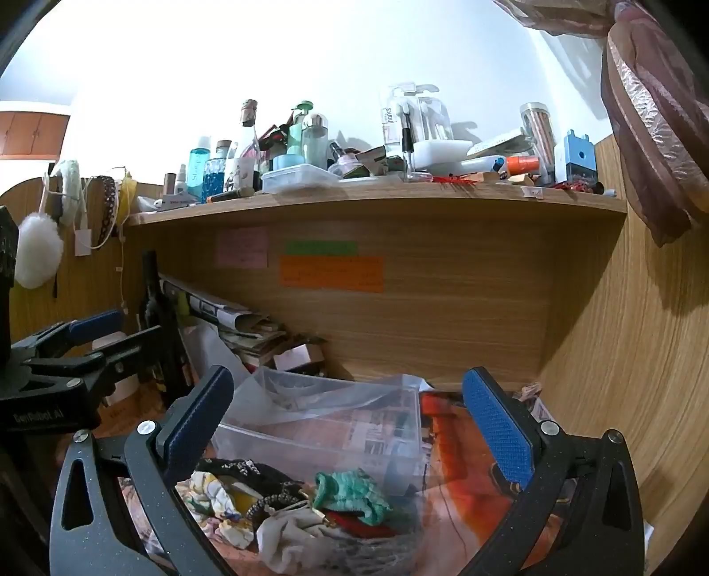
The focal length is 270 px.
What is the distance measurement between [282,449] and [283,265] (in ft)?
1.173

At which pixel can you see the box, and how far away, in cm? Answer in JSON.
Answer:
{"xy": [327, 422], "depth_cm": 40.9}

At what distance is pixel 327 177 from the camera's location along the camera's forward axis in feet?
0.870

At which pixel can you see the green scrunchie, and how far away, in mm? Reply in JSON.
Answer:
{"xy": [349, 492], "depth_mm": 198}

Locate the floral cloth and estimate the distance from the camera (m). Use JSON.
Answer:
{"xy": [212, 496], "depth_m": 0.191}

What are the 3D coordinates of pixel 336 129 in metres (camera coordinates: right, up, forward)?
(-0.022, 0.324, 0.472)

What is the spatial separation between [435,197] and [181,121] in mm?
782

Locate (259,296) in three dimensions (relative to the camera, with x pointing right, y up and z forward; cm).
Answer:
(-18.6, -0.5, 56.2)

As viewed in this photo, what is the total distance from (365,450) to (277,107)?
682 millimetres

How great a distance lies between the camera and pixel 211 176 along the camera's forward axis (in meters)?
0.354

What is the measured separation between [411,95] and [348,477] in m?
0.540

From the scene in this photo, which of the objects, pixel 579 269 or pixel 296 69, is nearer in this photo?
pixel 579 269

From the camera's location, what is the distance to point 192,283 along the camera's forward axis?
610mm

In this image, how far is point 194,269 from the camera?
605 mm

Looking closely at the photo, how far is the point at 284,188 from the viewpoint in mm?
263

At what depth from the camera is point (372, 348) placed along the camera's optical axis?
0.508m

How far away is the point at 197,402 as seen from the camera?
79 millimetres

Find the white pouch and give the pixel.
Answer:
[287,536]

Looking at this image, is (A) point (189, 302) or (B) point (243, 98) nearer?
(A) point (189, 302)

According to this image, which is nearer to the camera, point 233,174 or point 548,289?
point 233,174

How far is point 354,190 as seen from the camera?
254mm
